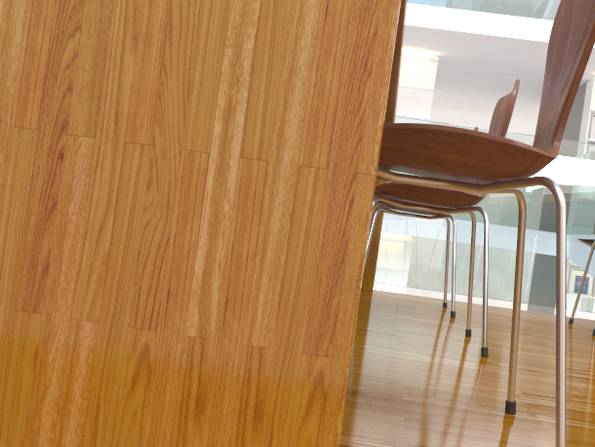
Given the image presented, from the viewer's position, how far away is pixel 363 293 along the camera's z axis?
12.0 ft

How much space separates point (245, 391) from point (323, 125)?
0.74 ft

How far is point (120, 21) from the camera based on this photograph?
717 millimetres

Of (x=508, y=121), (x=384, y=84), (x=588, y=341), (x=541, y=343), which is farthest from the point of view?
(x=588, y=341)

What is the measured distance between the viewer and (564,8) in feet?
4.44

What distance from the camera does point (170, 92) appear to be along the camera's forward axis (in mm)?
713

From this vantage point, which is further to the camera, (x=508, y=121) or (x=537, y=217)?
(x=537, y=217)

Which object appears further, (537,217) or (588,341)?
(537,217)

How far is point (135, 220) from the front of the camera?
28.1 inches

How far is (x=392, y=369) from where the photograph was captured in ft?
5.61

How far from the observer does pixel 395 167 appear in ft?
3.98

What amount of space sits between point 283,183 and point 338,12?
0.15m

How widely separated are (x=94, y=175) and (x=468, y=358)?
1.47 m

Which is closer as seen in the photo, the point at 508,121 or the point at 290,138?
the point at 290,138

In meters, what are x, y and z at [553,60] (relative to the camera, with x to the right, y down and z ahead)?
(0.40, -0.25, 1.33)

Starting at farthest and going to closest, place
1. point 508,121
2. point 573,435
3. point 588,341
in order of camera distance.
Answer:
point 588,341
point 508,121
point 573,435

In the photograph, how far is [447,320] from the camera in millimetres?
2924

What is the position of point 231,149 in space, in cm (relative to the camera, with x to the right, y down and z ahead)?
(-5, -6, 71)

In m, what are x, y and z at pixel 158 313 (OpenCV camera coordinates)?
(-0.11, 0.07, 0.71)

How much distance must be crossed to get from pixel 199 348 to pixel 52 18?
299 millimetres

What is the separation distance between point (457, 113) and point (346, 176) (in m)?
13.5

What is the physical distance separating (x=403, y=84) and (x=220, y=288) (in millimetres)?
9309

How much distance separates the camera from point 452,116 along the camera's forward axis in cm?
1382
